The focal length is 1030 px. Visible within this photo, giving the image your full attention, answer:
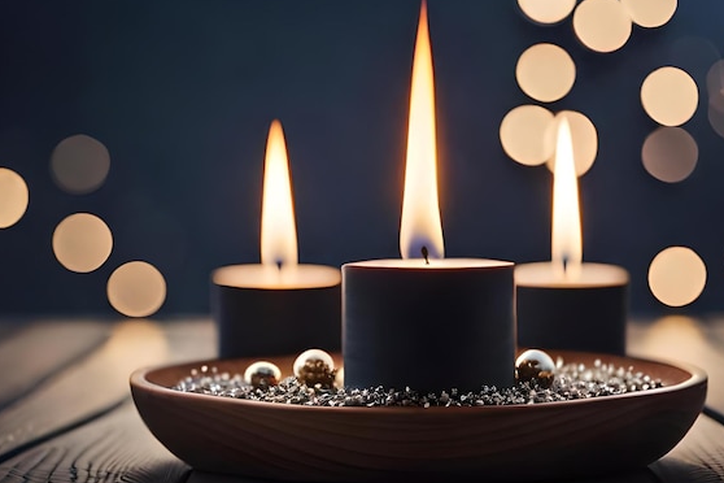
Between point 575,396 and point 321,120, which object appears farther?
point 321,120

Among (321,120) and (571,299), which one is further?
(321,120)

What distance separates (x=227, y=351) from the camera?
0.83 m

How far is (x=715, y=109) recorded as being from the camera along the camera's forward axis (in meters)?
1.91

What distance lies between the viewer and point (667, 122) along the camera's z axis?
1880 millimetres

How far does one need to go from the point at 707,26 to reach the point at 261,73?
2.70 feet

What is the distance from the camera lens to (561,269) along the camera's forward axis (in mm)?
932

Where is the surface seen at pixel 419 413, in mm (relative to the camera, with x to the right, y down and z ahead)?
(28, 82, 493)

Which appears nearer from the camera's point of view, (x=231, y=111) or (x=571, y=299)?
(x=571, y=299)

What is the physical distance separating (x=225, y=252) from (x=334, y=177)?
254 mm

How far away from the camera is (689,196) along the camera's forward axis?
1905 millimetres

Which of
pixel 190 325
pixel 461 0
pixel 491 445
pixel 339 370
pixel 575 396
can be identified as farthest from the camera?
pixel 461 0

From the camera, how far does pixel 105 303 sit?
1.97m

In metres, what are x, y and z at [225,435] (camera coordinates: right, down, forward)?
(-0.07, 0.10, 0.53)

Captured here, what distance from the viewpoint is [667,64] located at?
1905 millimetres

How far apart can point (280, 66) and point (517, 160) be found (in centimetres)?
47

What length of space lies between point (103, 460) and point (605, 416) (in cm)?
32

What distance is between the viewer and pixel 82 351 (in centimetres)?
124

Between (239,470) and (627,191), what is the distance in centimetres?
147

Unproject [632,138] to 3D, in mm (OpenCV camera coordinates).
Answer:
(496, -189, 1894)

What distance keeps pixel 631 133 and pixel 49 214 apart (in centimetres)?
109

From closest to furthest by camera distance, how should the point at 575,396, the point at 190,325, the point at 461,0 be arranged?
the point at 575,396
the point at 190,325
the point at 461,0

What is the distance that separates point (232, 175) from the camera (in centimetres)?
191
